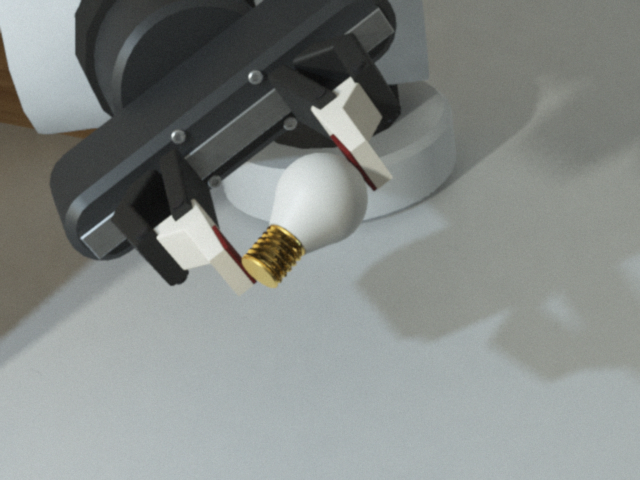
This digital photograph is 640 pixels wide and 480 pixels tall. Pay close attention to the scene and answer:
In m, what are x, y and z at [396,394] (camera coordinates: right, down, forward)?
(0.033, 0.066, 0.592)

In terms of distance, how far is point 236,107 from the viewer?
1.589 feet

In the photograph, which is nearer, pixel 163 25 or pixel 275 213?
pixel 275 213

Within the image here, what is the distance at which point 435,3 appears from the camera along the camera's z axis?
0.98 meters

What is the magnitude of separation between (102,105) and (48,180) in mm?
264

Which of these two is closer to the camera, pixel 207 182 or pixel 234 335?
pixel 207 182

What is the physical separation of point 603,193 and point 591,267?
72 mm

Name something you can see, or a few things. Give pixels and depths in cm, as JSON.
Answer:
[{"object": "bulb", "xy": [308, 214], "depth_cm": 40.4}]

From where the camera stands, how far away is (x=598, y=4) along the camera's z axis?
0.94 m

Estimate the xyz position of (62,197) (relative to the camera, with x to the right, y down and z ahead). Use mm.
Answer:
(-93, -15, 496)

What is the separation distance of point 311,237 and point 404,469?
17.4 centimetres

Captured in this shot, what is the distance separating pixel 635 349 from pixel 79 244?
0.823ft

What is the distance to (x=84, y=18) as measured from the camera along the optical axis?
0.57 metres

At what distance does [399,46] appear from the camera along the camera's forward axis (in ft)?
2.26

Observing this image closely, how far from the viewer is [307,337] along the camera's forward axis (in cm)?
63.9

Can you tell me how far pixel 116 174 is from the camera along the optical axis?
48.3 centimetres

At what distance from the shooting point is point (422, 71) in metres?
0.71

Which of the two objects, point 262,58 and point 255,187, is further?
point 255,187
